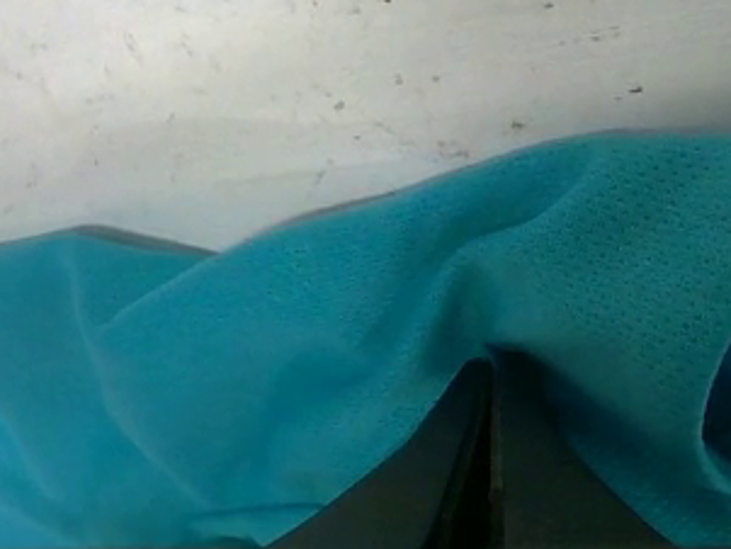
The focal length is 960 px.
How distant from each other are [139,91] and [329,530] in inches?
4.26

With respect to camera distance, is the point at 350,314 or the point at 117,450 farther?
the point at 117,450

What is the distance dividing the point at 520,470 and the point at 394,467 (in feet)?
0.044

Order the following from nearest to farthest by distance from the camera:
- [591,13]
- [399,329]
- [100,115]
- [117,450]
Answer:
1. [591,13]
2. [399,329]
3. [100,115]
4. [117,450]

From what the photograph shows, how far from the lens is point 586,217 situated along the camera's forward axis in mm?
114

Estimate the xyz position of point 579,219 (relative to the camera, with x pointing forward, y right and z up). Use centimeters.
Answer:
(11.5, 2.6, 0.7)

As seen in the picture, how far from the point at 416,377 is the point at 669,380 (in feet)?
0.150

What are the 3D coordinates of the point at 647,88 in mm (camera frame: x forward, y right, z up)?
(109, 33, 22)

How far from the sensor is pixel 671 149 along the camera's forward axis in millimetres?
105

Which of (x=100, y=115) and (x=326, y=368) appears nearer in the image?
(x=326, y=368)

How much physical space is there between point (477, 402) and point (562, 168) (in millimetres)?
32

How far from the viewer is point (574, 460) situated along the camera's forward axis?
100mm

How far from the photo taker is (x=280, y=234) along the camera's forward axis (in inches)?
6.11

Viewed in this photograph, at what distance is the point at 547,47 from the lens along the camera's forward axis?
114 millimetres

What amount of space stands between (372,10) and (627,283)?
50 millimetres

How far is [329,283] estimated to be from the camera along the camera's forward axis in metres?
0.151

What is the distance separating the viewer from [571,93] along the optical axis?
116 mm

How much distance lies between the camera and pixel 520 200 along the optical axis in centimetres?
12.4

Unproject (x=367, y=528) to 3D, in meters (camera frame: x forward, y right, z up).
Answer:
(0.085, 0.000, -0.022)

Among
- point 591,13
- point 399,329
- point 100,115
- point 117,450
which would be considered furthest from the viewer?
point 117,450

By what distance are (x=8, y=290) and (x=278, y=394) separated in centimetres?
8.4

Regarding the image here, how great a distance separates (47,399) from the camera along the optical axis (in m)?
0.236

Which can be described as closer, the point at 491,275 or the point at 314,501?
the point at 491,275
